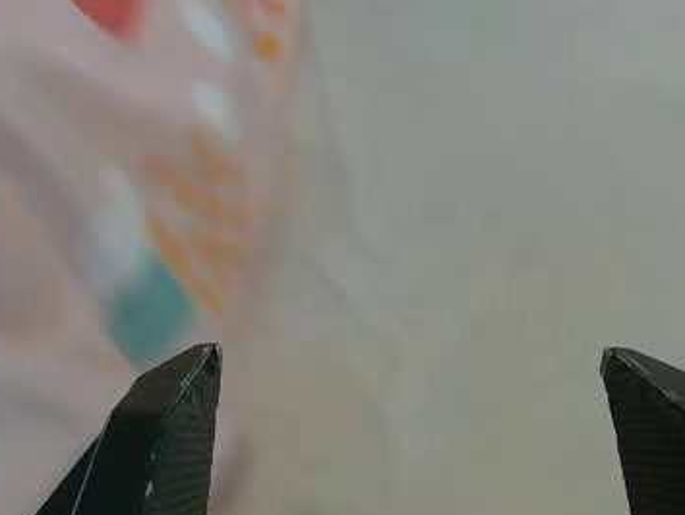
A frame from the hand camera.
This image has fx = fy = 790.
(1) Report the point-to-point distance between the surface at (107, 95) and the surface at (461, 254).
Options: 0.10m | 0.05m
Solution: 0.10m
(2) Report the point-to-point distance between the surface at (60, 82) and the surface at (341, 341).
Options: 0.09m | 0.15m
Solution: 0.09m
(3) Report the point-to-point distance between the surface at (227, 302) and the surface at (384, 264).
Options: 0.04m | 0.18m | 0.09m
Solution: 0.04m
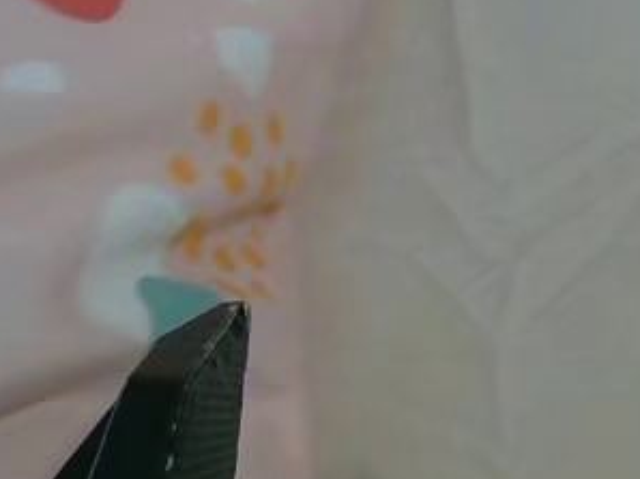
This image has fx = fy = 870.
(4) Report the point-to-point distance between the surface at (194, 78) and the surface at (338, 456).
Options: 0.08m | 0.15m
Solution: 0.08m
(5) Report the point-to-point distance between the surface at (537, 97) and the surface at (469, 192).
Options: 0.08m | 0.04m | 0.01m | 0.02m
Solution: 0.04m
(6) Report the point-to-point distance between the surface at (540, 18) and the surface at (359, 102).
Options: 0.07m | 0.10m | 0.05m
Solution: 0.07m
